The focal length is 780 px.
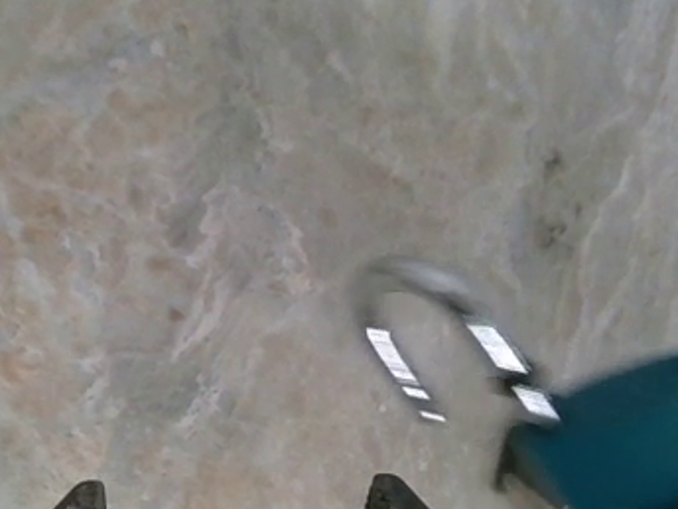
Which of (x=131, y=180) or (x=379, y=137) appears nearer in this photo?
(x=131, y=180)

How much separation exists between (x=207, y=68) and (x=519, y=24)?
6.38 inches

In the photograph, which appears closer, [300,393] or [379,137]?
[300,393]

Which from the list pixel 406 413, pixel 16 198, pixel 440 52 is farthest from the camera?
pixel 440 52

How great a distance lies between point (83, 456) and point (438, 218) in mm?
168

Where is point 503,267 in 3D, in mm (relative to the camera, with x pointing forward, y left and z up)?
(342, -69, -5)

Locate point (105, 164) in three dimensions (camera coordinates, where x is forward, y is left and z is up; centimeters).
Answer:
(23.9, 7.4, 2.9)

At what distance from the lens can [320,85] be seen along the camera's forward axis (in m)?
0.292

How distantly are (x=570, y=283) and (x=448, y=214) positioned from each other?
7.8cm

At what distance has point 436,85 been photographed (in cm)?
32.7

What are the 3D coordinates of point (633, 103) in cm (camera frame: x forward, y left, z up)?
(40.5, -14.4, 7.5)

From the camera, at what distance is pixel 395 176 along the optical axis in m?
0.310

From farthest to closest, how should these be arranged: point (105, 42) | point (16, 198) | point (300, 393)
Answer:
point (300, 393) → point (105, 42) → point (16, 198)

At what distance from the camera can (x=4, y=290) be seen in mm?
218

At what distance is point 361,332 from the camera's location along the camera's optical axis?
294mm

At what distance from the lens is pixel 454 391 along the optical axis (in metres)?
0.319

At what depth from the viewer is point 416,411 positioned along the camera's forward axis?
0.307 m

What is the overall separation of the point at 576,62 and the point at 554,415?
284 mm

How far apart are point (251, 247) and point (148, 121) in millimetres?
56

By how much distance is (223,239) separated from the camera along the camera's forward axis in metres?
0.263

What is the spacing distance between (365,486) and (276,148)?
12.8 centimetres

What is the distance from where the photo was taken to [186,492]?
0.812ft

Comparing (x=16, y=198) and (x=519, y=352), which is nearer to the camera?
(x=16, y=198)
